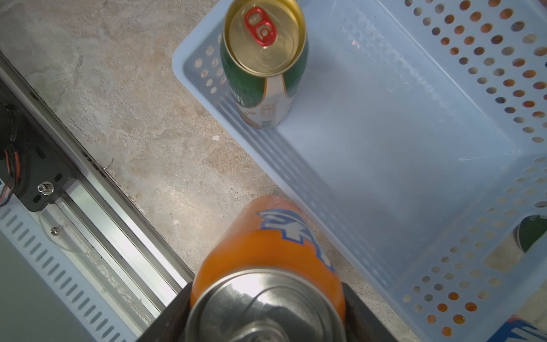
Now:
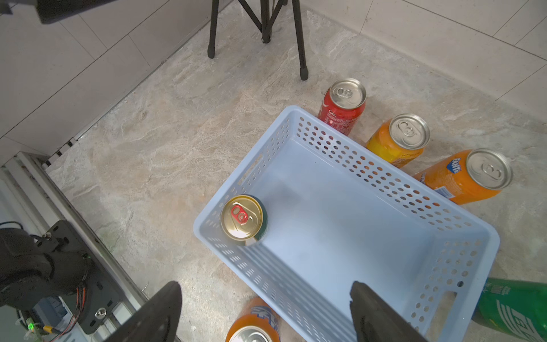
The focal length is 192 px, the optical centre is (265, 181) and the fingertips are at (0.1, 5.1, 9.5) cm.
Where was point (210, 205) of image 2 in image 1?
[201, 28]
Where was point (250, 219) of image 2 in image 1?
[279, 40]
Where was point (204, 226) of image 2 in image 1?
[191, 67]
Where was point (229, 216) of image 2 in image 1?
[241, 30]
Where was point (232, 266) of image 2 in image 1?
[236, 136]
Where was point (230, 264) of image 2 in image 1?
[233, 131]
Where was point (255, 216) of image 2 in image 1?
[288, 36]
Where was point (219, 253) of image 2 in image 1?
[217, 113]
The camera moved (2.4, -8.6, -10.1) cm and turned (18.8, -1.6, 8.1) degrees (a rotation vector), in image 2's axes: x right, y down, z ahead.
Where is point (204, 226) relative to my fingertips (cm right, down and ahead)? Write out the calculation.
Same point in image 1: (191, 67)
Lens distortion: small, but non-square pixels can throw off triangulation
Estimated depth ≈ 29.0 cm
Right of the camera ≈ -9.1 cm
Down from the camera ≈ 6.3 cm
From the fingertips = (right, down, depth) − fingertips = (-9.1, 6.3, 29.0) − (0.1, 5.1, 9.5) = (-9.2, 1.2, 19.5) cm
Would the fingertips close on that exact spot? no
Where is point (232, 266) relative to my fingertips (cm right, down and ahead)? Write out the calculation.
Same point in image 1: (236, 136)
Lens distortion: small, but non-square pixels can throw off triangulation
Estimated depth ≈ 25.8 cm
Right of the camera ≈ -4.4 cm
Down from the camera ≈ 10.7 cm
From the fingertips = (right, down, depth) − fingertips = (-4.4, 10.7, 25.8) − (0.1, 5.1, 9.5) = (-4.5, 5.6, 16.3) cm
Would the fingertips close on that exact spot? no
